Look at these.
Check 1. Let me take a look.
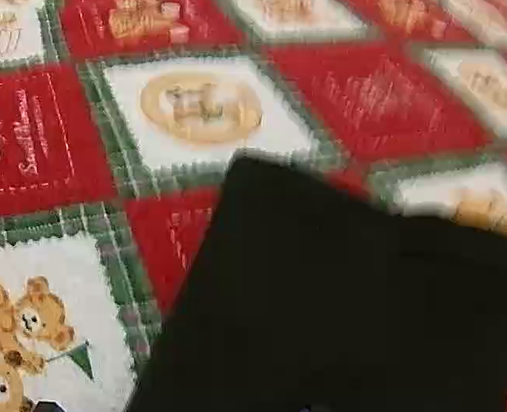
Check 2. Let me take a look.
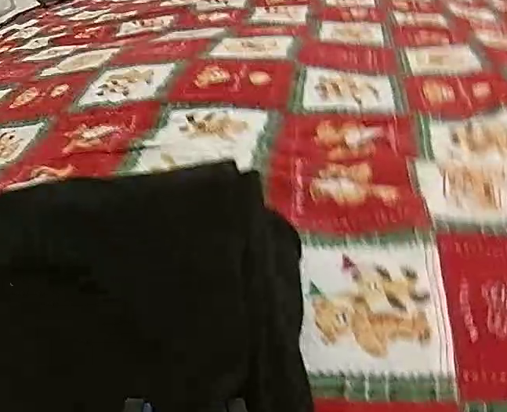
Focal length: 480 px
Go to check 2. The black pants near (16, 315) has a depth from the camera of 13.9 cm.
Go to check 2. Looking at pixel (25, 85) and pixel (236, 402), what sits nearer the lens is pixel (236, 402).
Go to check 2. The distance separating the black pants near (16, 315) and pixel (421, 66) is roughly 42.1 cm.
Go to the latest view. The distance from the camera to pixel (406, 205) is 24.7 cm.
